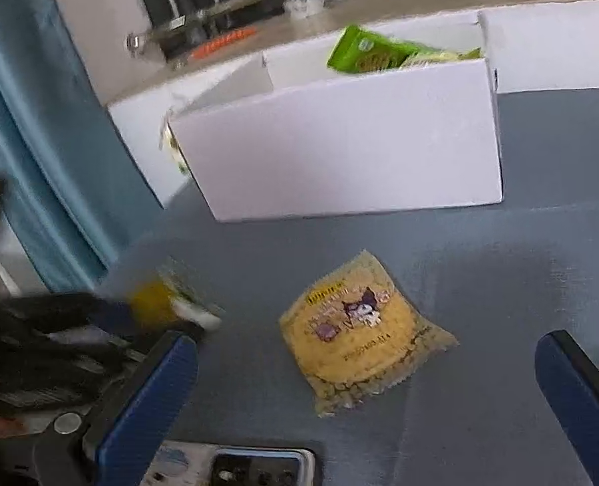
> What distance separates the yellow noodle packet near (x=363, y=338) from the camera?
22.2 centimeters.
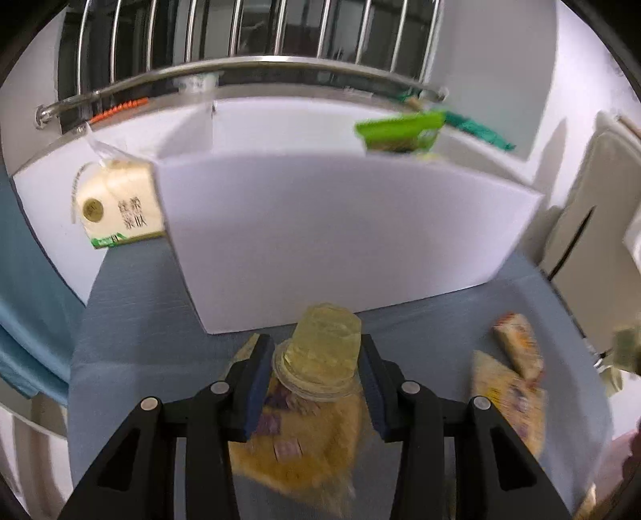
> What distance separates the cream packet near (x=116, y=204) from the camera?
16.7 centimeters.
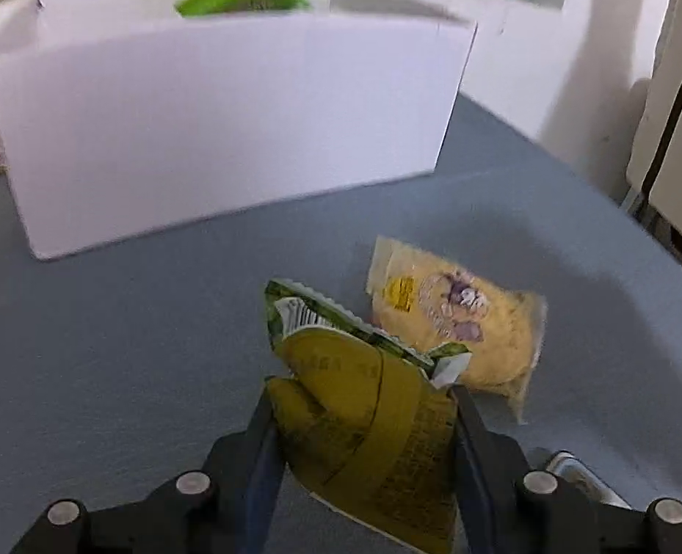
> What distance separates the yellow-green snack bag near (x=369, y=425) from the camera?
10.0 centimeters.
